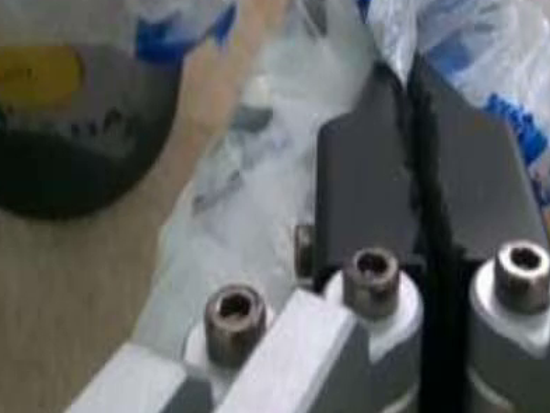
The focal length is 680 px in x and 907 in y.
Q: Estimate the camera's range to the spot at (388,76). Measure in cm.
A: Close to 13.3 cm.
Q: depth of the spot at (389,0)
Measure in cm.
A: I'd say 13.3 cm.
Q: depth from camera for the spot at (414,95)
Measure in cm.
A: Close to 12.8 cm.
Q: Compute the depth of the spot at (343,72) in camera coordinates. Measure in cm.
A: Estimated at 14.1 cm.
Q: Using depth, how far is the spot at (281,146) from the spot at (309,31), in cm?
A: That's roughly 2.1 cm.
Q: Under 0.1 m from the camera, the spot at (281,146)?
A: no
